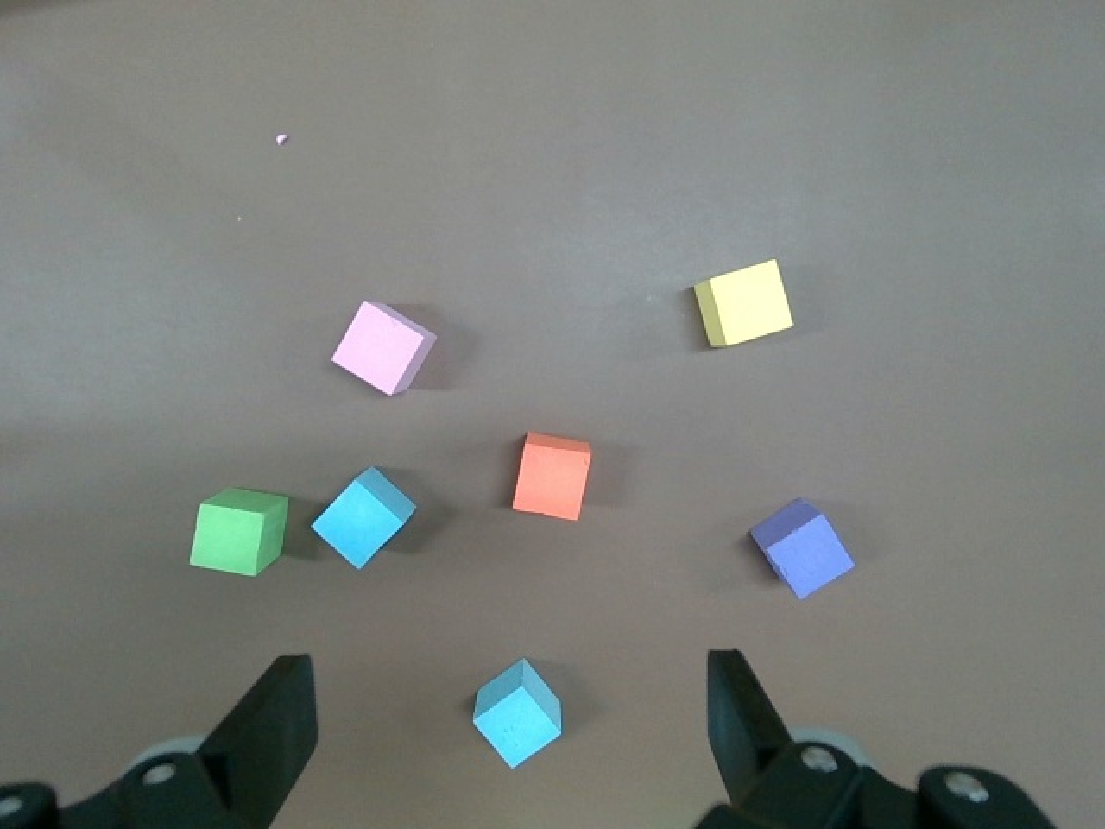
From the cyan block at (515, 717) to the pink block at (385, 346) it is thirty-six centimetres.
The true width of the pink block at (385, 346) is seven centimetres.
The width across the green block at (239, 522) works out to seven centimetres.
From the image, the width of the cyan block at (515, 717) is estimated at seven centimetres.
